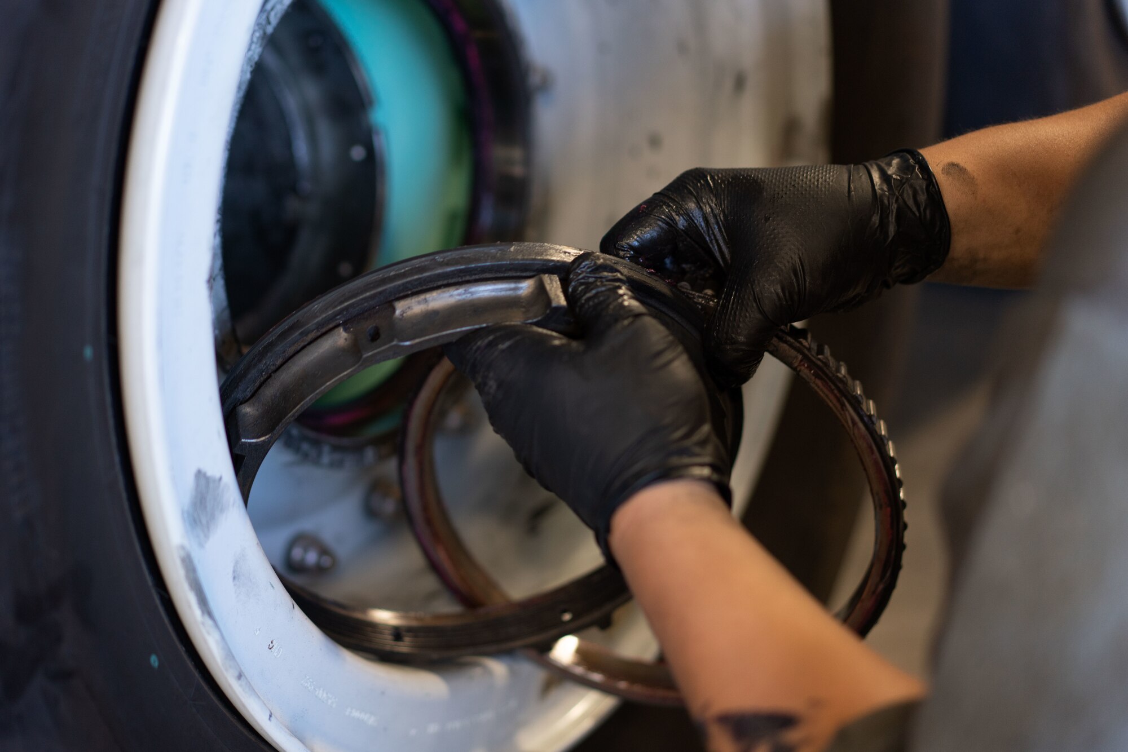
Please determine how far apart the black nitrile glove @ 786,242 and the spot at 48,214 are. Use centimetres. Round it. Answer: 31
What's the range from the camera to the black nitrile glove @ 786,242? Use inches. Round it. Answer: 21
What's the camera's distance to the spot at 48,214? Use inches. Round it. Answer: 15
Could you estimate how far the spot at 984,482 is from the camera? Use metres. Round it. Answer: 0.37
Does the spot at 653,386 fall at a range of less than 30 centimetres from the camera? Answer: No.
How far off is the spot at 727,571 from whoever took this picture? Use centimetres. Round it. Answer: 41
